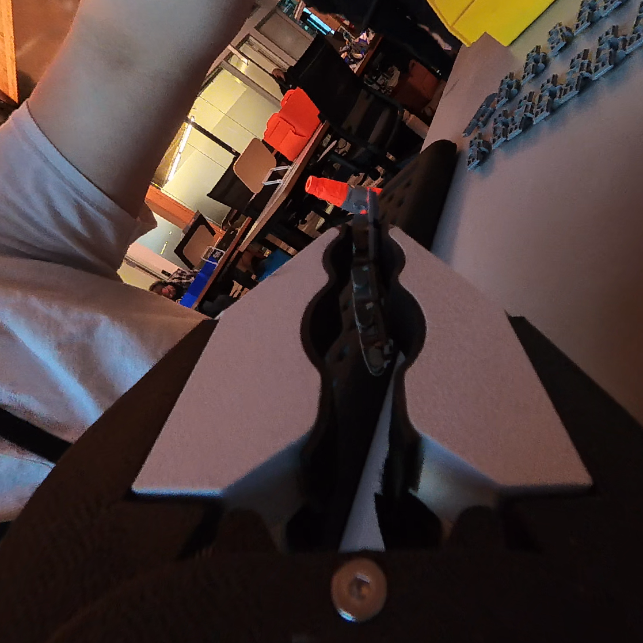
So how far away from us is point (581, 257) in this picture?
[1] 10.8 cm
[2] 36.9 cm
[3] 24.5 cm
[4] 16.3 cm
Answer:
[4]
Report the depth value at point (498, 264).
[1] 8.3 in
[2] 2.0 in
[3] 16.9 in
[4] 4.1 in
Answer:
[1]
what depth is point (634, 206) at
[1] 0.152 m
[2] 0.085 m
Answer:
[1]
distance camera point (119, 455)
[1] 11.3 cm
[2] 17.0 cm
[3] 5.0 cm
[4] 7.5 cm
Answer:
[4]
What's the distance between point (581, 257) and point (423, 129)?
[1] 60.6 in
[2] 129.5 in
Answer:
[2]
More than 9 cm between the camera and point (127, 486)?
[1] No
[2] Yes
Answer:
[1]
